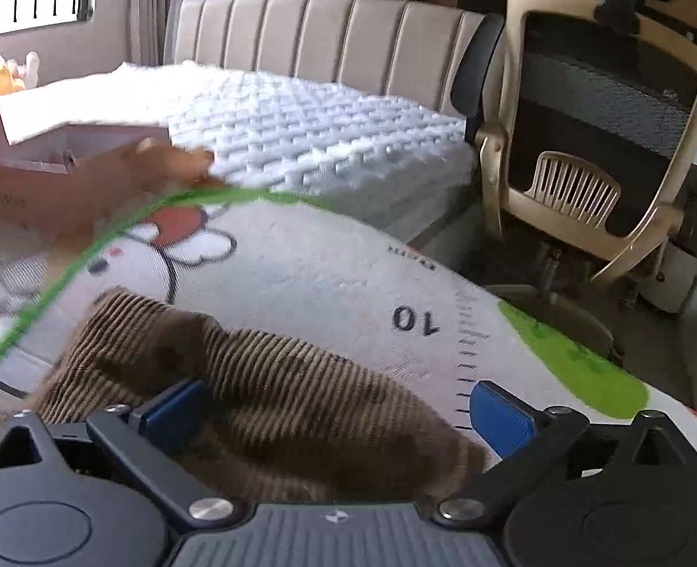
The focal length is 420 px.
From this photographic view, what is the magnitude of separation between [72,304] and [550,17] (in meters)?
0.882

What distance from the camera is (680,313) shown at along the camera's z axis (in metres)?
1.368

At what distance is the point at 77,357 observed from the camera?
0.124 meters

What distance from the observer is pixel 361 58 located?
1.231 m

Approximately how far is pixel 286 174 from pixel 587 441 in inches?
19.18

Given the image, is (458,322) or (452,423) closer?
(452,423)

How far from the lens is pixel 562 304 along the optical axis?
1.060 m

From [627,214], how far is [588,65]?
319 mm

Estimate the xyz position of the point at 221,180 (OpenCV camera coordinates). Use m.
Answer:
(-0.148, -0.121, 0.470)

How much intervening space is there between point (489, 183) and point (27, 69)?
5.871 ft

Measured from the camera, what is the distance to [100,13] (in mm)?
1818

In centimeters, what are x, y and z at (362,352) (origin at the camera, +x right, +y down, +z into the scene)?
(0.8, 3.8, 23.5)

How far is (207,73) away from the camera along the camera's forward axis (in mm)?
1341

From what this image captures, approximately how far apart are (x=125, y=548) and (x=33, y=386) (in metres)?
0.213

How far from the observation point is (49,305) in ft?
0.803

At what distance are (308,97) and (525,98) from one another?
553 millimetres

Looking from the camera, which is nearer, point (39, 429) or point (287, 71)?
point (39, 429)

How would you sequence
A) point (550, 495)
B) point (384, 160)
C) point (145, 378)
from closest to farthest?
1. point (550, 495)
2. point (145, 378)
3. point (384, 160)

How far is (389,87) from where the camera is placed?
4.018 ft

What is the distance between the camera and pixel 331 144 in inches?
26.19

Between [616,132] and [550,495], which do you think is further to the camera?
[616,132]

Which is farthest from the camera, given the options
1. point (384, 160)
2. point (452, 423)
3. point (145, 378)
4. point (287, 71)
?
point (287, 71)

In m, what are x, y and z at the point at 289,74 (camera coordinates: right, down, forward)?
(-0.206, -0.743, 1.374)
